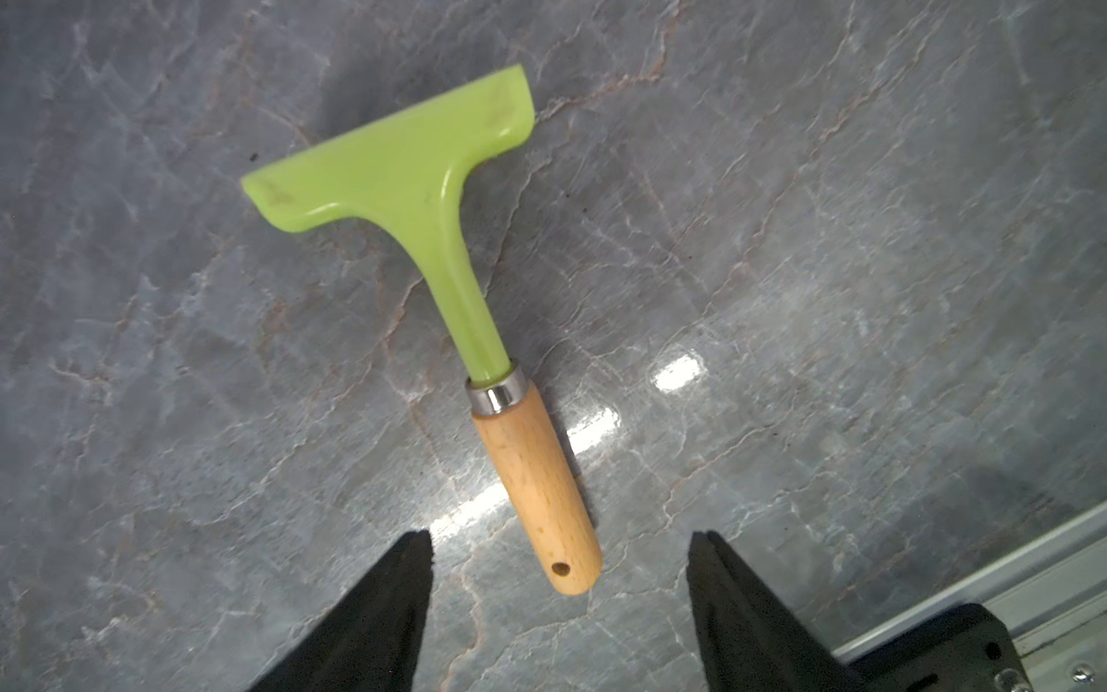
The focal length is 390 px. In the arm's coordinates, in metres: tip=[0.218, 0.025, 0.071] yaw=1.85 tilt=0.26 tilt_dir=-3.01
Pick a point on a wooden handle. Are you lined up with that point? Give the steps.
Wooden handle: at (534, 480)
Going straight down, the gripper lands at: (554, 477)
Error right in the picture ~ -0.006 m
Error up in the picture ~ 0.000 m
Picture right, in the arm's axes = (cos(yaw), sin(yaw)) = (cos(1.85), sin(1.85)) = (-0.276, 0.961)
Picture up, in the arm's axes = (-sin(yaw), cos(yaw)) = (-0.961, -0.276)
Move = error right * picture right + error up * picture up = -0.006 * (-0.276, 0.961) + 0.000 * (-0.961, -0.276) = (0.002, -0.006) m
Goal = tip + move = (0.218, 0.025) + (0.002, -0.006) = (0.220, 0.019) m
Distance to move = sqrt(0.002**2 + (-0.006)**2) = 0.006 m
Lined up (within 0.02 m)? 0.006 < 0.02, so yes
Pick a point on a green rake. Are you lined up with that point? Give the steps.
Green rake: at (420, 181)
Going straight down, the gripper lands at: (554, 477)
Error right in the picture ~ -0.035 m
Error up in the picture ~ 0.084 m
Picture right, in the arm's axes = (cos(yaw), sin(yaw)) = (cos(1.85), sin(1.85)) = (-0.276, 0.961)
Picture up, in the arm's axes = (-sin(yaw), cos(yaw)) = (-0.961, -0.276)
Move = error right * picture right + error up * picture up = -0.035 * (-0.276, 0.961) + 0.084 * (-0.961, -0.276) = (-0.071, -0.057) m
Goal = tip + move = (0.218, 0.025) + (-0.071, -0.057) = (0.147, -0.032) m
Distance to move = sqrt((-0.071)**2 + (-0.057)**2) = 0.091 m
Lined up (within 0.02 m)? 0.091 >= 0.02, so no
